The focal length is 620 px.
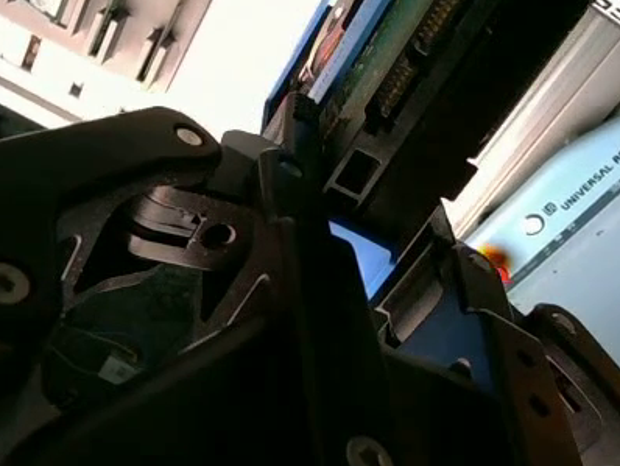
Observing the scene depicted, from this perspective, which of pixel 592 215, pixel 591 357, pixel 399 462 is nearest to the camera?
pixel 399 462

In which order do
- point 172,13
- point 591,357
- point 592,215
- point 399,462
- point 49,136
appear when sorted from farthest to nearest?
1. point 592,215
2. point 172,13
3. point 591,357
4. point 49,136
5. point 399,462

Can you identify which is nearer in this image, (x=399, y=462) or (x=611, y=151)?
(x=399, y=462)

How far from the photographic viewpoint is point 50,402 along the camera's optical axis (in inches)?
2.76

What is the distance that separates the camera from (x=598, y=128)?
0.43 m

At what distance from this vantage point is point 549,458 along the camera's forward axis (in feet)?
0.27

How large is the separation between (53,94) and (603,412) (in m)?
0.46

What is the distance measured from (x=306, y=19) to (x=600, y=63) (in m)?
0.21

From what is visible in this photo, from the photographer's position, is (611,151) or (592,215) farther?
(592,215)

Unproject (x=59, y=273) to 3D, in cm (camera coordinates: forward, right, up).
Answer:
(7.4, -3.0, -0.5)

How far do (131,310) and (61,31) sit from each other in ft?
3.98

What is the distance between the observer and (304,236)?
9.9cm

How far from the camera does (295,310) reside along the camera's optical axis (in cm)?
8.4

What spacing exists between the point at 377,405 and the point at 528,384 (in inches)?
1.21

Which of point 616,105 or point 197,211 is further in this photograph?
point 616,105

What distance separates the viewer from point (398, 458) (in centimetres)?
7.1

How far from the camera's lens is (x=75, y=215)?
8.7 centimetres

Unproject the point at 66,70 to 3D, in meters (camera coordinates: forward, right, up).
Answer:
(0.454, -0.182, 0.121)

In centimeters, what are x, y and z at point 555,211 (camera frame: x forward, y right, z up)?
(45.6, 18.2, 1.6)

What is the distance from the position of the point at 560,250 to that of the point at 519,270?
34mm

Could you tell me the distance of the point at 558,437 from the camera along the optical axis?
0.284 ft

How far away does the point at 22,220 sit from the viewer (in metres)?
0.08

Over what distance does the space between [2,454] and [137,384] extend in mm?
15
